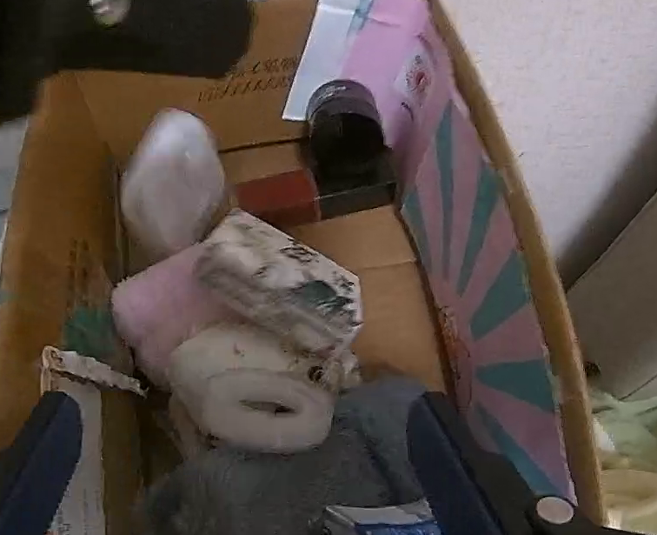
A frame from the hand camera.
Taking the spot at pixel (205,508) as the closer one, how much farther is the spot at pixel (232,261)?
About 4.0 cm further away.

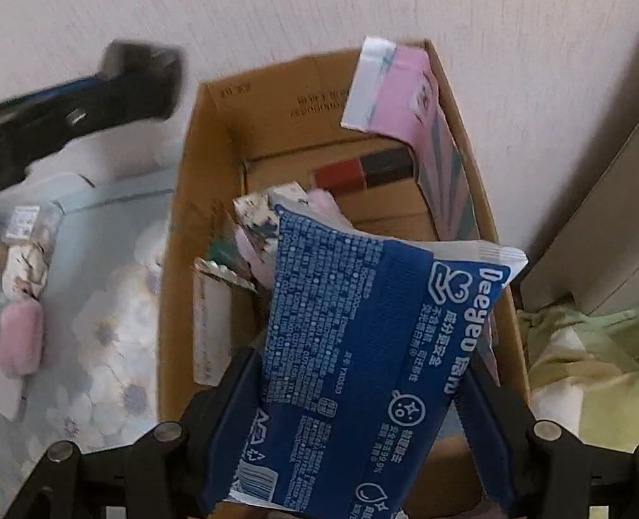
Taking the spot at pixel (269,362) as the closer one, how much farther is the spot at pixel (35,166)?
About 22.1 cm further away.

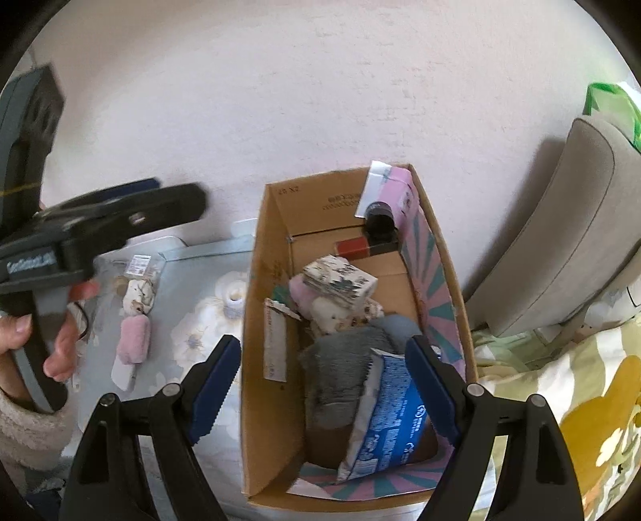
Taking the spot at pixel (449,279) as the closer one, how much farther is the spot at pixel (159,295)?
About 16.9 cm further away.

